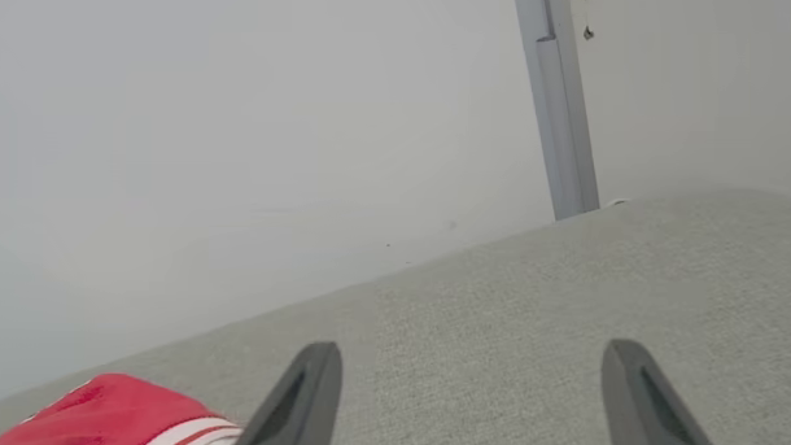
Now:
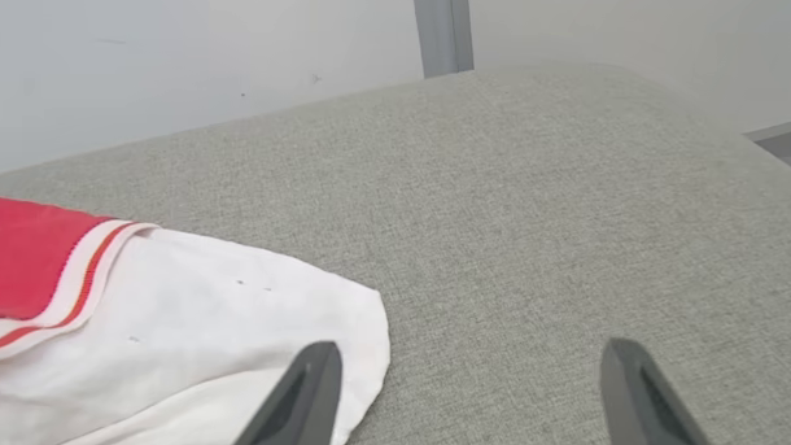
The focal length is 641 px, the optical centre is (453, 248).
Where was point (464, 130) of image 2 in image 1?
[618, 274]
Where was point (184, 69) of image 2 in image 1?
[337, 228]
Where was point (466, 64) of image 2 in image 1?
[591, 200]
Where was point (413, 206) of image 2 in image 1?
[583, 359]
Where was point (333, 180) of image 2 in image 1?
[499, 335]
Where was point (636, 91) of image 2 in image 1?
[786, 218]
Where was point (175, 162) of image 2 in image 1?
[347, 324]
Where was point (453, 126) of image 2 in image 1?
[605, 270]
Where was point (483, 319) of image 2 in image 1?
out of view
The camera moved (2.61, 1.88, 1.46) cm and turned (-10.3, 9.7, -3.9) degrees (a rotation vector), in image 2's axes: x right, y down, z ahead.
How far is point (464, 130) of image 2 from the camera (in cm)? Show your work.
Match in image 1: (618, 274)
Lens distortion: small
Corrected for the turn = (618, 274) rotated by (10.3, -9.7, 3.9) degrees = (509, 166)
Disparity in x = 509 - 464 = 45 px
Pixels from centre = 509 - 453 = 56 px
Depth = (focal length * move right - pixels from centre * move ahead) / disparity = (641 * 2.61 - 56 * 1.46) / 45 = (1673.01 - 81.76) / 45 = 1591.25 / 45 = 35.4 cm
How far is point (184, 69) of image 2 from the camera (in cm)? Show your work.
Match in image 1: (337, 228)
Lens distortion: small
Corrected for the turn = (337, 228) rotated by (10.3, -9.7, 3.9) degrees = (222, 94)
Disparity in x = 222 - 184 = 38 px
Pixels from centre = 222 - 453 = -231 px
Depth = (focal length * move right - pixels from centre * move ahead) / disparity = (641 * 2.61 - (-231) * 1.46) / 38 = (1673.01 - (-337.26)) / 38 = 2010.27 / 38 = 52.9 cm
